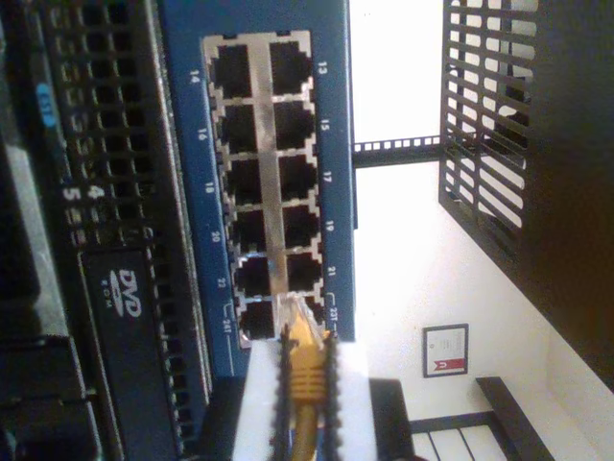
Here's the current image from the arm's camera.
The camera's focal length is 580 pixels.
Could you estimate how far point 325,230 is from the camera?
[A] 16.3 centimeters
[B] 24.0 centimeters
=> [A] 16.3 centimeters
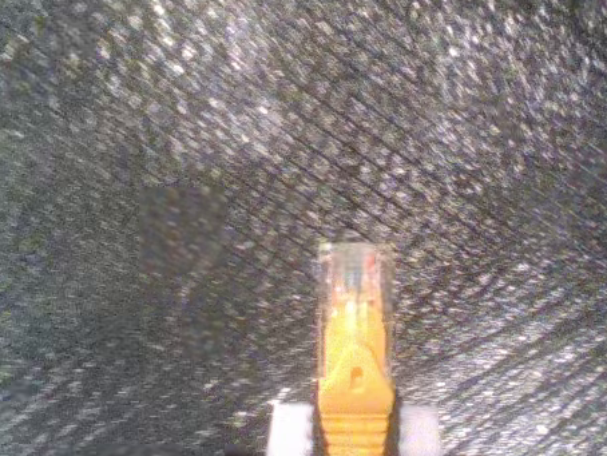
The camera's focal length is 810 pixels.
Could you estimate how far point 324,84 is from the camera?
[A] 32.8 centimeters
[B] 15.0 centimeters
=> [A] 32.8 centimeters
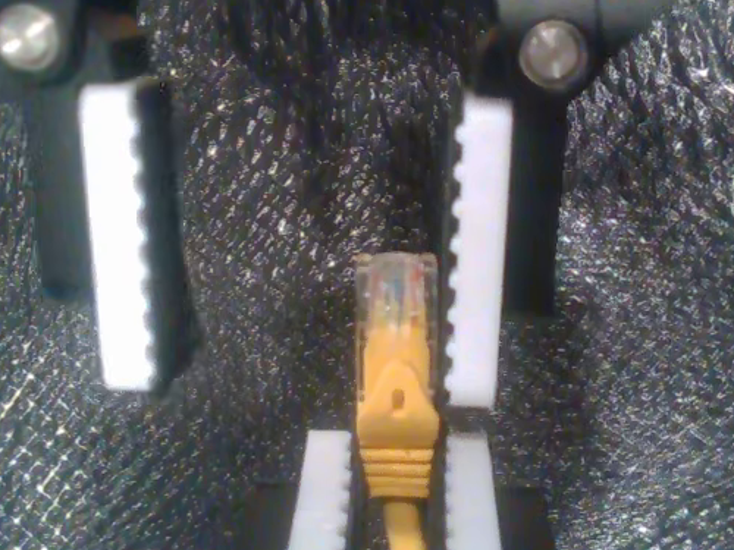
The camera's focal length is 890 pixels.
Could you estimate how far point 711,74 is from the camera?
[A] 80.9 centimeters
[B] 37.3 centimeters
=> [B] 37.3 centimeters
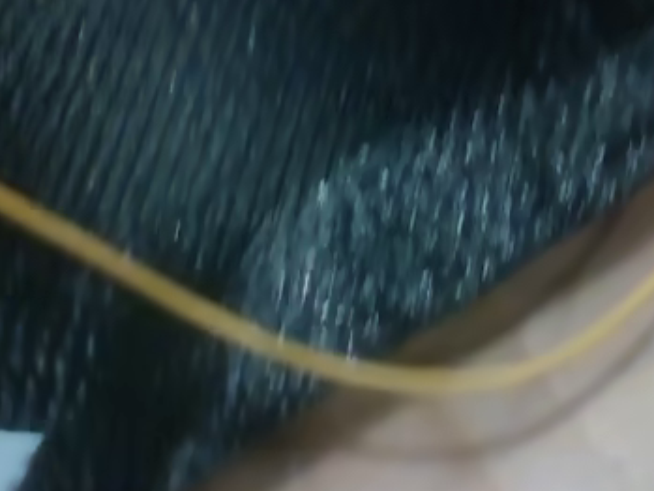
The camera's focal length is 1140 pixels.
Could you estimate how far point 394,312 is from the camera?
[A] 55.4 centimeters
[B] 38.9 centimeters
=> [B] 38.9 centimeters
